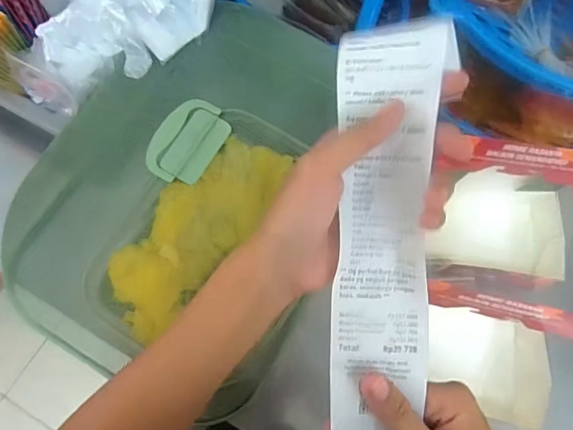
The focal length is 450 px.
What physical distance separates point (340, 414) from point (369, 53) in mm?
207

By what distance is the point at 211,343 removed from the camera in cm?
27.0

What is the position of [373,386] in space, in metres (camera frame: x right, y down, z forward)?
(0.049, 0.096, 0.257)

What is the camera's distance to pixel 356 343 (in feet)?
0.870

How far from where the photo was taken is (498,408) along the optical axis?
1.707 feet

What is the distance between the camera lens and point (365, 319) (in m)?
0.266

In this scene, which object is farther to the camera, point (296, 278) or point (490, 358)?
point (490, 358)

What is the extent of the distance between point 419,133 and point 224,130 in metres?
0.237

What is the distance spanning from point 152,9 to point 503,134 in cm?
45.1

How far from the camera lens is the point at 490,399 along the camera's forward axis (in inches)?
20.79

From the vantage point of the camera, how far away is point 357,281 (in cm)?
26.7

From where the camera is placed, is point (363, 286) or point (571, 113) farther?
point (571, 113)

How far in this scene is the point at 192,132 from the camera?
43.5cm

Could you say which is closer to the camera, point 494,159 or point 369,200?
point 369,200

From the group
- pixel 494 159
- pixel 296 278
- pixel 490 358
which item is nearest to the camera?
pixel 296 278

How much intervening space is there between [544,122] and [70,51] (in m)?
0.577

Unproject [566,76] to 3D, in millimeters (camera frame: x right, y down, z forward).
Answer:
(286, -142, 470)

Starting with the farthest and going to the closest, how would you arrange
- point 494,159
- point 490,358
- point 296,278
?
point 490,358
point 494,159
point 296,278

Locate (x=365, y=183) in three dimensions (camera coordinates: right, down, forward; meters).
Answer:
(0.046, -0.018, 0.261)

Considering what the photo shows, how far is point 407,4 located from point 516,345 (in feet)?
1.584

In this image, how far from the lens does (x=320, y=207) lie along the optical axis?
0.241 meters

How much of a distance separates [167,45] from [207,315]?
0.324m

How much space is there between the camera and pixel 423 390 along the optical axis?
26.7 centimetres
